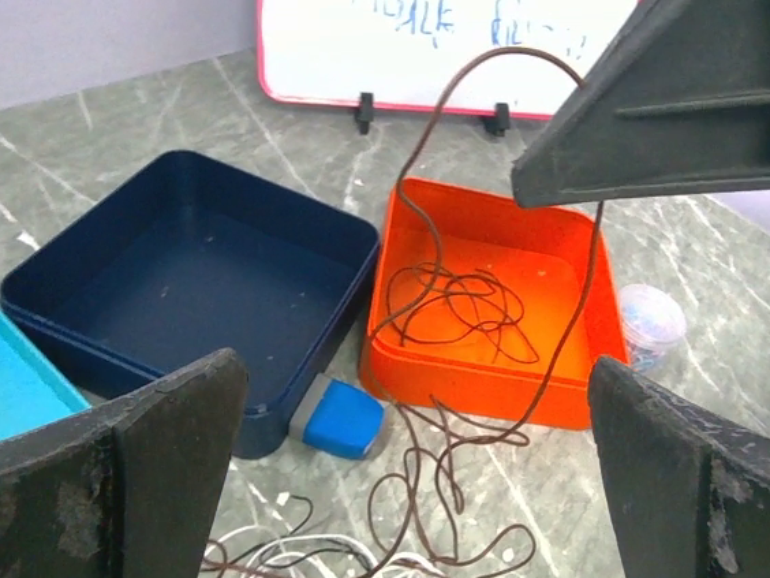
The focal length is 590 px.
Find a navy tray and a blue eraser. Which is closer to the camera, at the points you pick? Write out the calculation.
Navy tray: at (208, 261), depth: about 46.1 cm
Blue eraser: at (336, 421), depth: about 37.3 cm
Compare the depths: 37.3 < 46.1
Closer: blue eraser
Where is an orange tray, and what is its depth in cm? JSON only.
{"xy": [518, 243], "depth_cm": 54.6}
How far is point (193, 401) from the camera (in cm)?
11.8
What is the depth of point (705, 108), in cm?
16.2
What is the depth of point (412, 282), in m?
0.49
